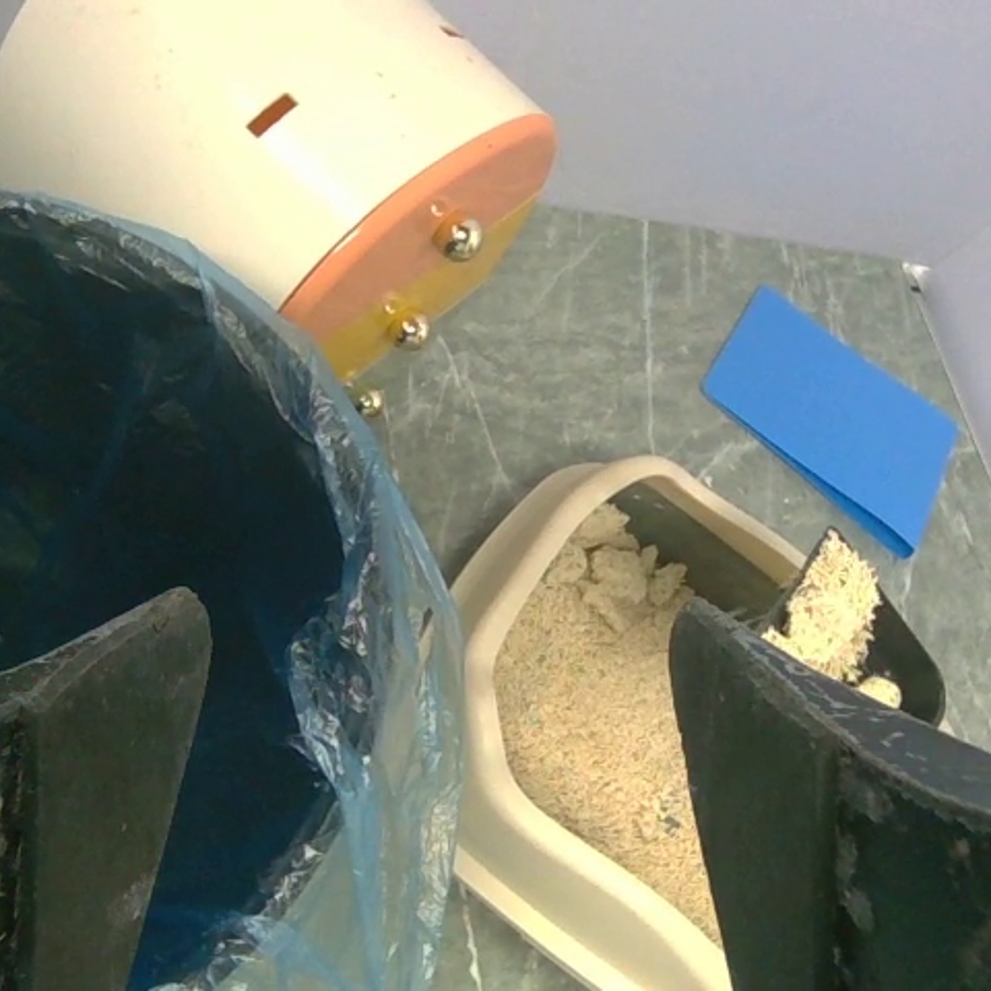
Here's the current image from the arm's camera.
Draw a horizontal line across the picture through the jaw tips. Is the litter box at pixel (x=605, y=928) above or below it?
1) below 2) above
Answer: 1
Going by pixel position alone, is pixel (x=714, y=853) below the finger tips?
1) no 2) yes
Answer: 2
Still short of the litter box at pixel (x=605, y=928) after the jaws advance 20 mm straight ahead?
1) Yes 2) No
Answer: 1
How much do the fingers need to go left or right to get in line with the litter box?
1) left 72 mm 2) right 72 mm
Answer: 2
